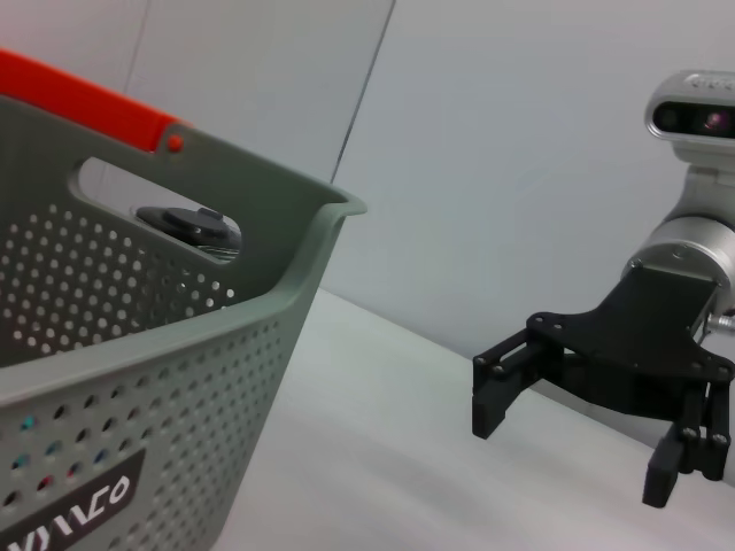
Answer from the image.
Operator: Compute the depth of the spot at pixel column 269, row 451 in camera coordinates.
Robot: ~0.460m
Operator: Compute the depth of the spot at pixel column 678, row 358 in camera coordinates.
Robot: ~0.328m
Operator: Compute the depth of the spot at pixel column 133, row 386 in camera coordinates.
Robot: ~0.198m
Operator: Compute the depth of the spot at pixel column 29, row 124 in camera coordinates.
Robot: ~0.396m
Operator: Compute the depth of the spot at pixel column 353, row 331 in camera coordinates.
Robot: ~0.768m
